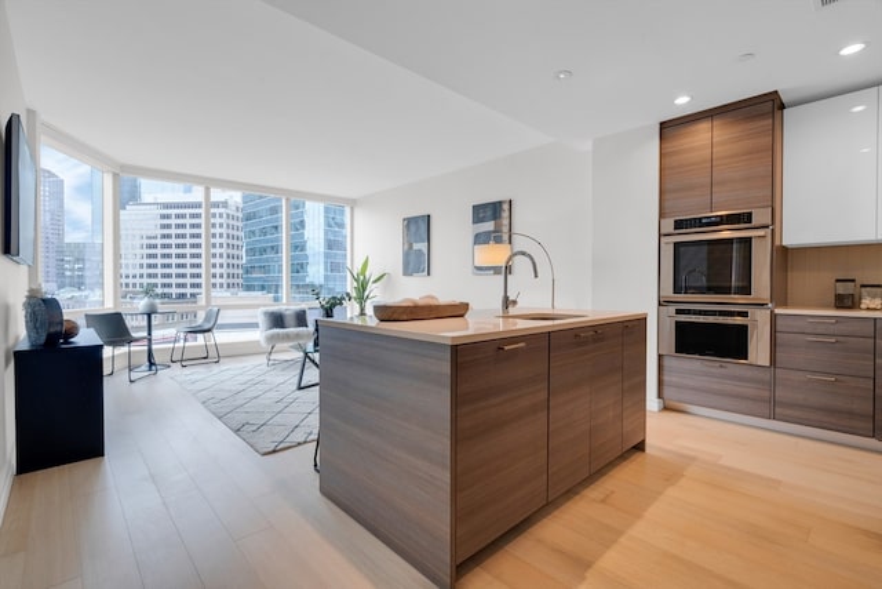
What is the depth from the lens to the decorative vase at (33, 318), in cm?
231.1
